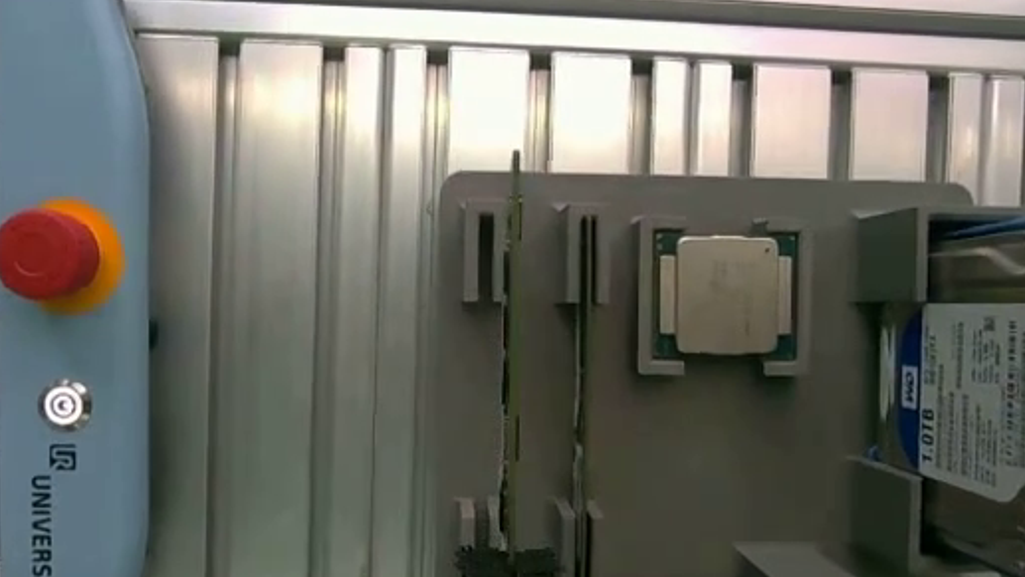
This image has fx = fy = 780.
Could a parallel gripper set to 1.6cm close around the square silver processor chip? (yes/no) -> No.
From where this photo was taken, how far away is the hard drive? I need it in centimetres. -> 23.3cm.
